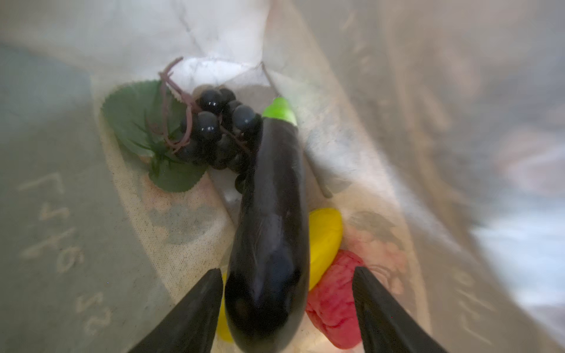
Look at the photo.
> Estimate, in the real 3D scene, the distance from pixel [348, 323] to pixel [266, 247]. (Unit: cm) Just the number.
10.7
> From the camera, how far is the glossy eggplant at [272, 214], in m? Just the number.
0.100
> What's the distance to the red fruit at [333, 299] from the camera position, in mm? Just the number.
149
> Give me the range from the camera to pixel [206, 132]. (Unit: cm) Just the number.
13.4
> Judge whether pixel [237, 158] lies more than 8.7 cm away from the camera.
Yes
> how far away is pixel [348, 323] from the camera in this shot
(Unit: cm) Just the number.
14.6
